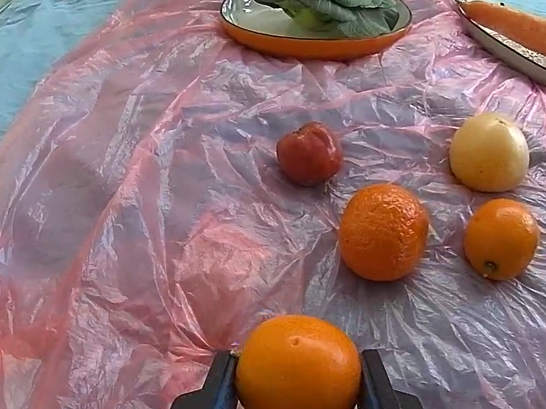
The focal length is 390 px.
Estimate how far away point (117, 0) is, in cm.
35.2
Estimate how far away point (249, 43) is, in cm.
26.7
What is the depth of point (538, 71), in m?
0.268
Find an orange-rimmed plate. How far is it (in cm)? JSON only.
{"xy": [265, 41], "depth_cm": 26.1}
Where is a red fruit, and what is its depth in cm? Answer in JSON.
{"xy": [309, 151], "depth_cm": 19.0}
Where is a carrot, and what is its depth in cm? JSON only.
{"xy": [537, 31], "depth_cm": 27.4}
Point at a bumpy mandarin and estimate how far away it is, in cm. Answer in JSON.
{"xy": [383, 231], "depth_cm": 16.1}
